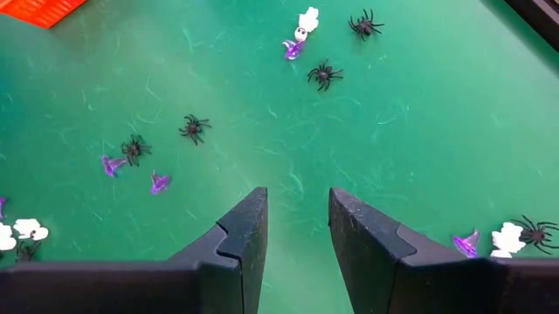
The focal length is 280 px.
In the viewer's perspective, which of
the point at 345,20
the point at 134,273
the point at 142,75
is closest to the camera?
the point at 134,273

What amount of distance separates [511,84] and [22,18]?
0.503 meters

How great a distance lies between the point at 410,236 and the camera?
0.224 ft

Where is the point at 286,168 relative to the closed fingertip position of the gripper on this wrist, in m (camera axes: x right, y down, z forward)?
(-0.001, -0.006, 0.164)

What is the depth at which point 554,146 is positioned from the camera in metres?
0.240

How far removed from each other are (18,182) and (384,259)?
0.405 meters

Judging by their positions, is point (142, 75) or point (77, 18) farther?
point (77, 18)

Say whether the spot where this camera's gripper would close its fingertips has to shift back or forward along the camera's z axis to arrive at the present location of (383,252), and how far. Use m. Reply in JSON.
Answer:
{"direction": "back", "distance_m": 0.045}

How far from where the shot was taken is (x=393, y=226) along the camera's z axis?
0.074m

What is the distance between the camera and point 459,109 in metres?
0.257

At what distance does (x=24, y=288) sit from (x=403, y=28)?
321 millimetres

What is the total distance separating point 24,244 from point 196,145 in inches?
8.47

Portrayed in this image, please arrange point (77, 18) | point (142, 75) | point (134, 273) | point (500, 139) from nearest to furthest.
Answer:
1. point (134, 273)
2. point (500, 139)
3. point (142, 75)
4. point (77, 18)

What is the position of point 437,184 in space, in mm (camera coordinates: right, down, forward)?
(141, 26, 250)

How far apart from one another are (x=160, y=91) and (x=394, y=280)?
30.7 centimetres

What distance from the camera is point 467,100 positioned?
257mm

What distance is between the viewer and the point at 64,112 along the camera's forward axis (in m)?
0.323

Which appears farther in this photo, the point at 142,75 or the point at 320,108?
the point at 142,75

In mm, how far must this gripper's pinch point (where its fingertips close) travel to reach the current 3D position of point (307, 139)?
170

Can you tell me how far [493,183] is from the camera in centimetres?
24.3

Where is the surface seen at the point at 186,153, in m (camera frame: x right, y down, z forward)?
(-0.093, -0.002, 0.292)

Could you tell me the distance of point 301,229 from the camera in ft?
0.861

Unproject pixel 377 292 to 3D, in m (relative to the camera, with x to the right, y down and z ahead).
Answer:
(0.024, 0.033, 0.068)

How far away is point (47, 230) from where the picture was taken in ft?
0.988

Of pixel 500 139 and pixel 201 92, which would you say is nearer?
pixel 500 139

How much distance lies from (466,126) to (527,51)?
9.0 cm

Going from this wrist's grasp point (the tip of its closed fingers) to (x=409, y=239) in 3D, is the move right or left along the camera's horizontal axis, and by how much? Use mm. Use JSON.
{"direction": "right", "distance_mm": 21}
